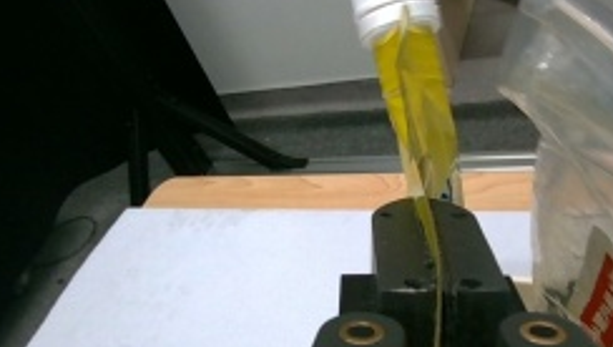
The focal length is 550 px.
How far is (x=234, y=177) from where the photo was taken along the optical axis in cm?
59.0

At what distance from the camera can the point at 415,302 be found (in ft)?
0.26

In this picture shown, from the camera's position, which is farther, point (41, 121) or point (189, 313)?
point (41, 121)

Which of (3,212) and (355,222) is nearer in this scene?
(355,222)

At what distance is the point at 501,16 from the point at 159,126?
108.7cm

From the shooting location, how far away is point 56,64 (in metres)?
1.55

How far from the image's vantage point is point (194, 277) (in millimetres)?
479

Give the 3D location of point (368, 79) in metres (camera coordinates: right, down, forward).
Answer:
(0.184, -0.272, 1.597)

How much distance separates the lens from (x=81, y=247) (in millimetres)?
1644

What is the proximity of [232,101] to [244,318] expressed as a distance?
142.1 centimetres

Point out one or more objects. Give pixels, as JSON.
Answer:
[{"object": "thin yellow film", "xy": [418, 106]}]

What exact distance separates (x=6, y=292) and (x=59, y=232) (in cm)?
27.8

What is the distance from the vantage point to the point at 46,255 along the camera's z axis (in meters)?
1.68

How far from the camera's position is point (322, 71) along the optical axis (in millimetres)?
1622

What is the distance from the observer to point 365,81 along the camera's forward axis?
160.1 centimetres

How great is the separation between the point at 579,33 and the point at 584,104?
0.057ft

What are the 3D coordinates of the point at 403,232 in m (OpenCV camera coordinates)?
(0.019, 0.012, 0.104)

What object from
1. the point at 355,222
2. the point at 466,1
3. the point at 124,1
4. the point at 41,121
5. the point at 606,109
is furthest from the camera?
the point at 466,1
